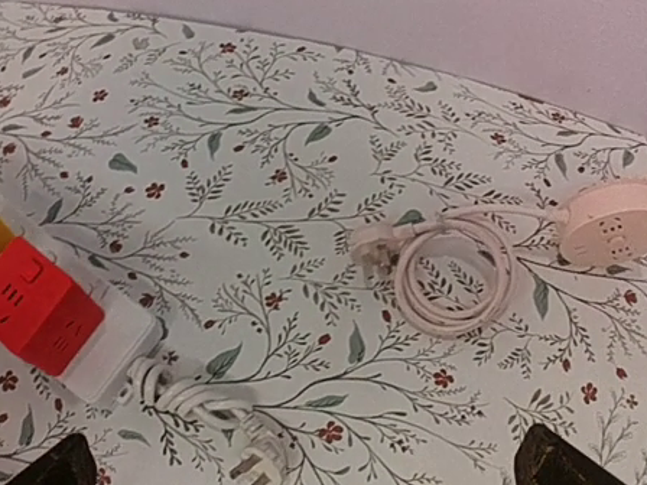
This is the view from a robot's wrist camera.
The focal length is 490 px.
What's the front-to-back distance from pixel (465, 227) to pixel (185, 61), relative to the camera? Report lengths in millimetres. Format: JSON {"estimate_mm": 118}
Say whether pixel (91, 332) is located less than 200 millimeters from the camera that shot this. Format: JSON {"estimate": false}
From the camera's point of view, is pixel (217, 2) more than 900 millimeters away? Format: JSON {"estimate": false}
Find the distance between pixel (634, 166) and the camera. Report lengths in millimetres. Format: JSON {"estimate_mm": 467}
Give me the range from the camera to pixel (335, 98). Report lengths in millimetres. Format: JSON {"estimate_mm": 469}
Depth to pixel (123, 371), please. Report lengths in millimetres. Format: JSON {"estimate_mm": 305}
